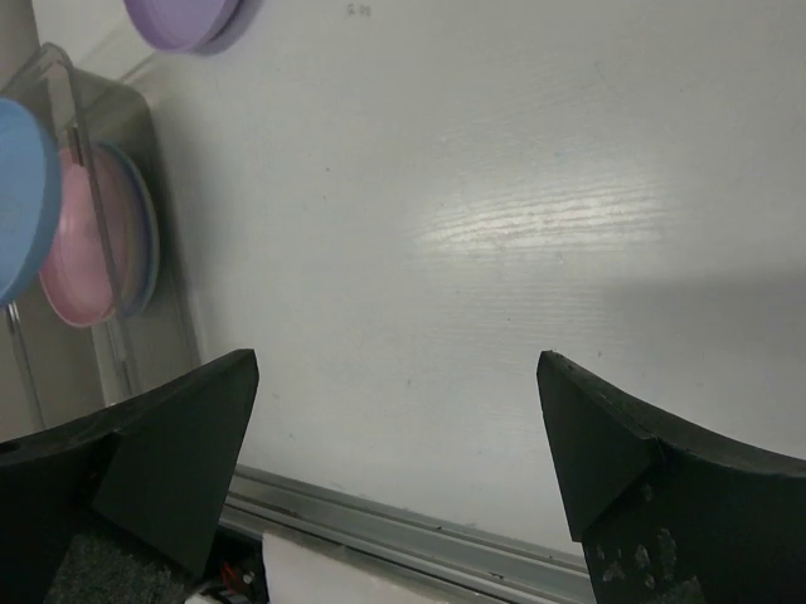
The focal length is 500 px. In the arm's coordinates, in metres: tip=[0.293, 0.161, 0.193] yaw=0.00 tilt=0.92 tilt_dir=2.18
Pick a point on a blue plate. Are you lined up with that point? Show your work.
Blue plate: at (29, 156)
Where the gripper would land, going straight down: (587, 293)
Offset right in the picture ≈ -0.406 m
Offset up in the picture ≈ 0.091 m
Picture right, in the arm's axes = (cos(yaw), sin(yaw)) = (cos(0.00), sin(0.00)) = (1.000, 0.000)
Picture up, in the arm's axes = (-sin(yaw), cos(yaw)) = (0.000, 1.000)
Move = offset right × picture right + offset up × picture up = -0.406 × (1.000, 0.000) + 0.091 × (0.000, 1.000) = (-0.406, 0.091) m
Goal = tip + move = (0.293, 0.161) + (-0.406, 0.091) = (-0.113, 0.252) m
Length of the move = √((-0.406)² + 0.091²) = 0.416 m
Lined up (within 0.02 m)? 0.416 ≥ 0.02, so no
